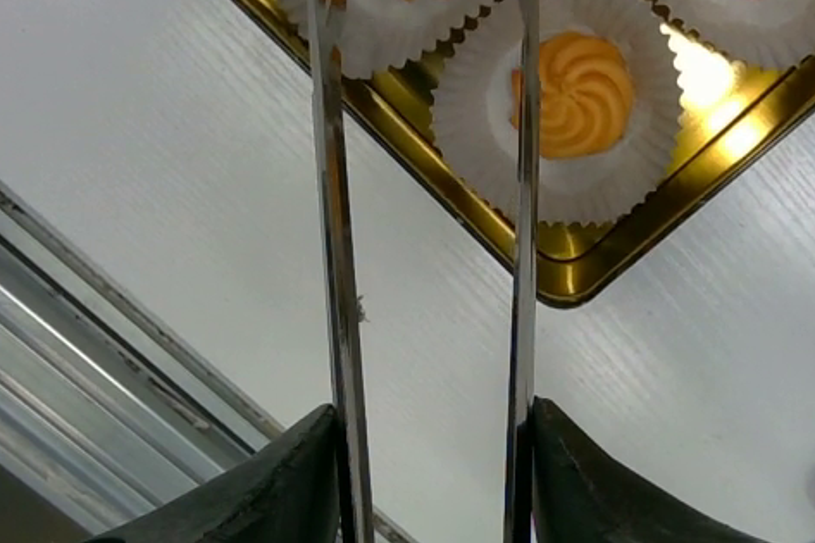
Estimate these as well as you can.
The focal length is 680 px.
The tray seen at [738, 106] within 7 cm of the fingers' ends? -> No
